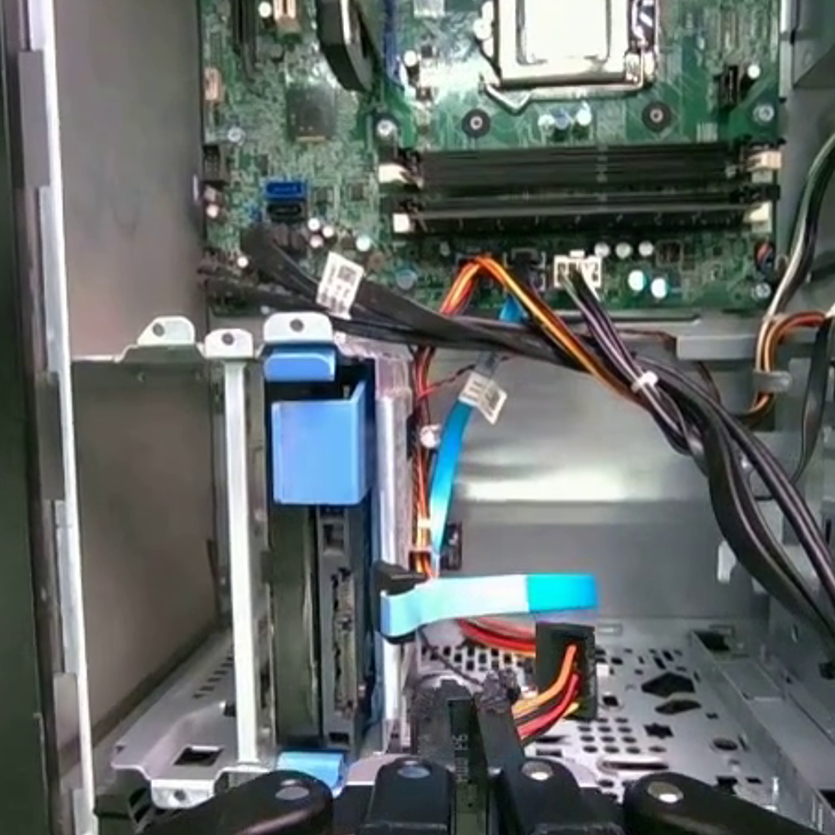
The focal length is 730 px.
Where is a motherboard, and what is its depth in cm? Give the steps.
Location: (411, 128)
Endpoints: (205, 146), (778, 146)
Size in pixels = 778 - 205 = 573 px
Real size ≈ 23.7 cm
Depth = focal length × real size / size in pixels = 730 × 23.7 / 573 = 30.2 cm
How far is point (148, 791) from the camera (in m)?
0.193
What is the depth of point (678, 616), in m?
0.337
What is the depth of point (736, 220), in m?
0.293
